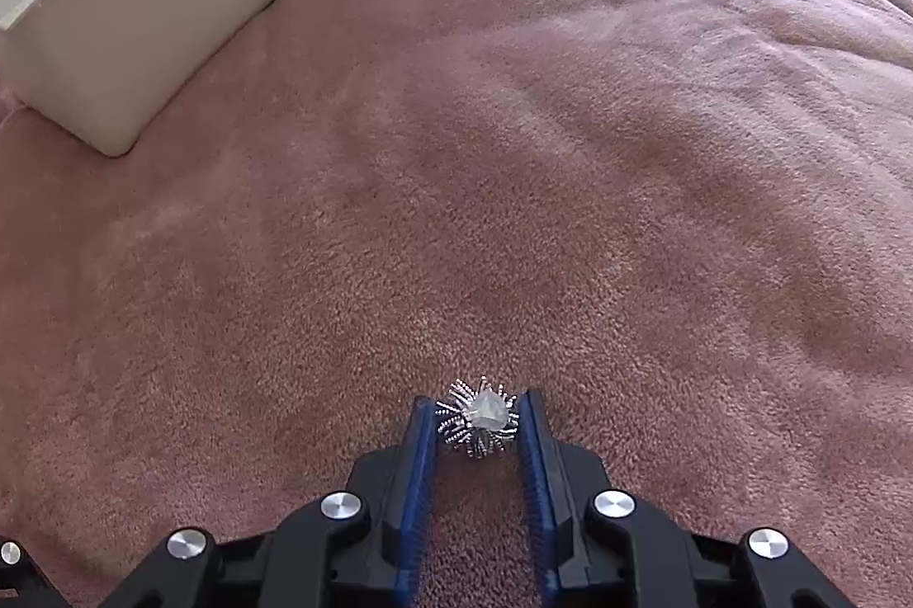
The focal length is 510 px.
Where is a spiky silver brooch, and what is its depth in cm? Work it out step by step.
Pixel: (477, 424)
Edges: (475, 389), (482, 457)
Size in pixels = √((482 − 475)² + (457 − 389)²) = 68 px
True size ≈ 1.7 cm
Depth = focal length × true size / size in pixels = 510 × 1.7 / 68 = 12.8 cm
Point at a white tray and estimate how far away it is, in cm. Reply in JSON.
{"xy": [115, 0], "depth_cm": 14.2}
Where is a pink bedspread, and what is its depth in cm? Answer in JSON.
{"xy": [688, 153], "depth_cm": 15.5}
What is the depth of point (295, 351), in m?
0.136
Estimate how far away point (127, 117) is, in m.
0.184
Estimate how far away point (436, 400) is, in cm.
12.7
